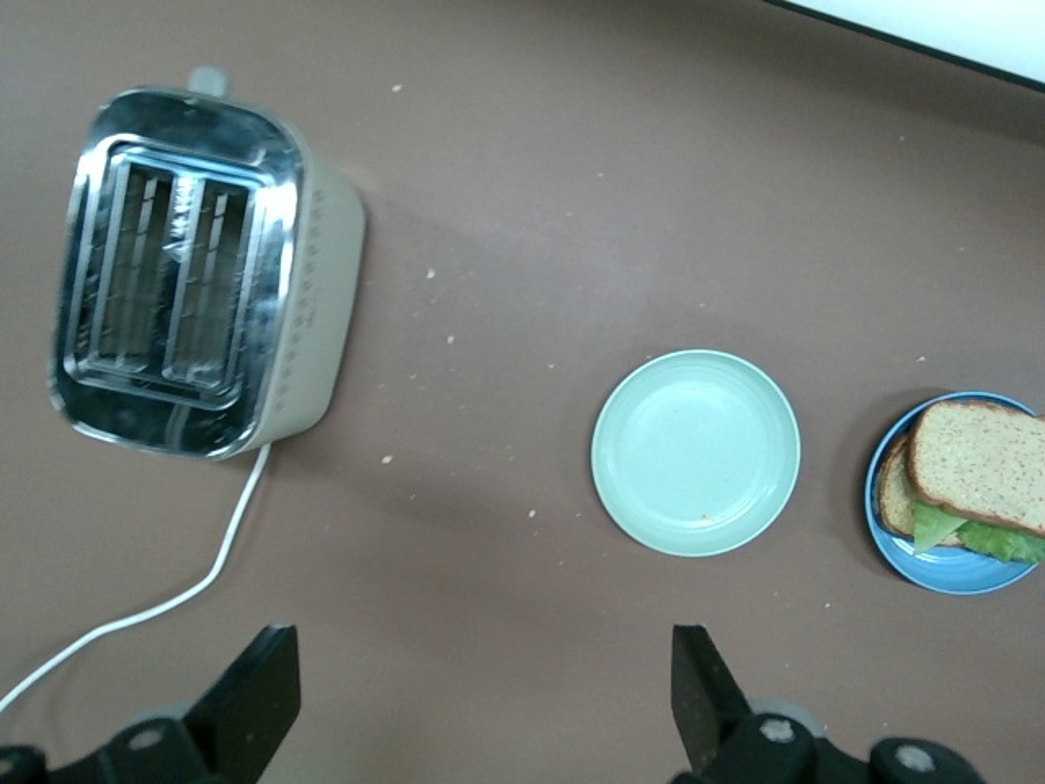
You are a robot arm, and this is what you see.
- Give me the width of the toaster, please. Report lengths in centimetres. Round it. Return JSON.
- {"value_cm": 22}
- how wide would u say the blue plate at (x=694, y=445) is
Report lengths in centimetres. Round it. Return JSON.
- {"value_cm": 20}
